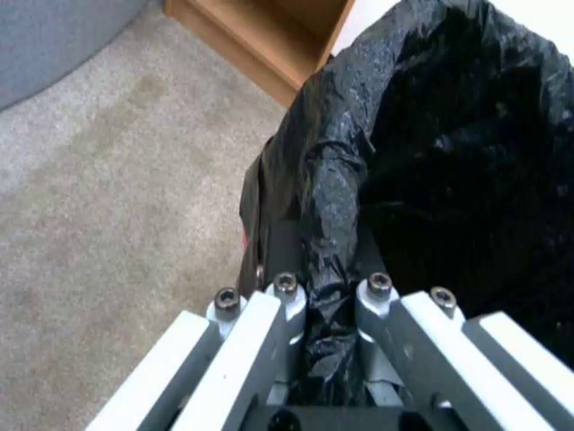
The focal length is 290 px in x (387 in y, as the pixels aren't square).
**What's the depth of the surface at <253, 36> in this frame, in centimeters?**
Approximately 74.0 cm.

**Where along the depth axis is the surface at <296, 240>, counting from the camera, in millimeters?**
Approximately 111 mm.

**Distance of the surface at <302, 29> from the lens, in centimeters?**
Approximately 90.8 cm.

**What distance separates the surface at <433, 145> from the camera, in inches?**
Approximately 7.8 in.

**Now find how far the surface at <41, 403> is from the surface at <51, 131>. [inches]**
Approximately 11.5 in.

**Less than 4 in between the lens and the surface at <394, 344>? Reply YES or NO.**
YES.

